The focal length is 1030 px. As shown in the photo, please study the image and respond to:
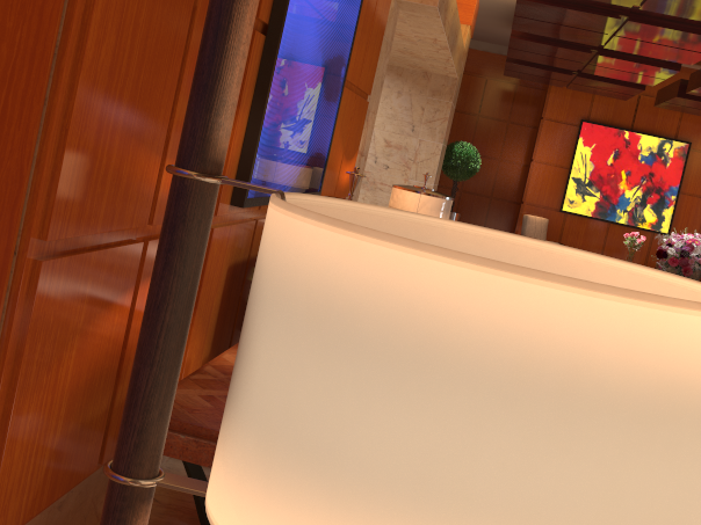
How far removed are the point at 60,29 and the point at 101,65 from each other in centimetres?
18

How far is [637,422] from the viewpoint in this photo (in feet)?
1.66

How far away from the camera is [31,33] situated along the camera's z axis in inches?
93.6

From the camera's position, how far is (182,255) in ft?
2.07

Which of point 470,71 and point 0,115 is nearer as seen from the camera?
point 0,115

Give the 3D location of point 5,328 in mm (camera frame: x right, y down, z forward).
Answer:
(-831, 159, 2476)

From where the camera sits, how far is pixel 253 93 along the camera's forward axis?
4190mm

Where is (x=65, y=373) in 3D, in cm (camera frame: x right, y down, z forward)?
(-78, 31, 284)

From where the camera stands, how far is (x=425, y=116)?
1449 cm

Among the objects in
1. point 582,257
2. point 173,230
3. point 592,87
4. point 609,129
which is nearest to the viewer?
point 173,230

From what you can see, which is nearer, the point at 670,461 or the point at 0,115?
the point at 670,461

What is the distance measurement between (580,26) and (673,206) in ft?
27.8

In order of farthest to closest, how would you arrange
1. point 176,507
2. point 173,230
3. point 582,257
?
point 176,507, point 582,257, point 173,230

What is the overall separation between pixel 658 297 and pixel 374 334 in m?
0.14

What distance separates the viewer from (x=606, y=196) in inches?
740

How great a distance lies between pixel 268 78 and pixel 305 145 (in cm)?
119

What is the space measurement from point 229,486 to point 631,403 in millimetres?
227

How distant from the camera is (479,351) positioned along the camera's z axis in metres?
0.49

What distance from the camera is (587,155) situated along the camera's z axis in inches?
739

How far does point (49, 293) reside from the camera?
2.59 m

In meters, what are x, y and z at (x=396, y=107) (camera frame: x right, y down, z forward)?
(0.65, -2.21, 14.53)

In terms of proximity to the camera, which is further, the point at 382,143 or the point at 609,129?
the point at 609,129

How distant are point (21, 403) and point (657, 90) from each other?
1758 centimetres
